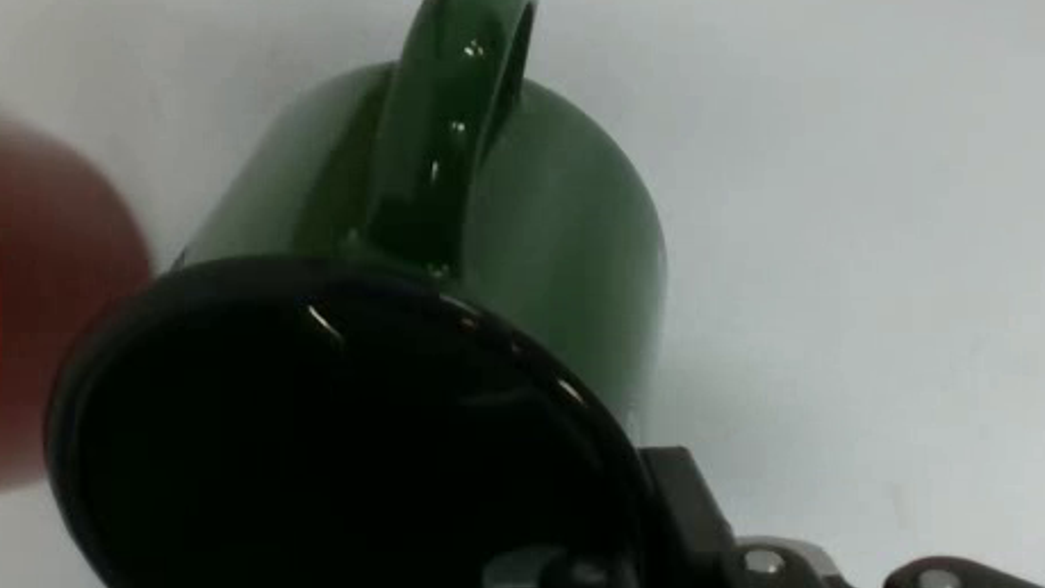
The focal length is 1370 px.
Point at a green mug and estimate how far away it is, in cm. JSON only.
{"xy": [369, 393], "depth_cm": 23.9}
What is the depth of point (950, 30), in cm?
28.0
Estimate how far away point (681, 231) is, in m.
0.292
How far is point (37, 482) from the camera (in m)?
0.307
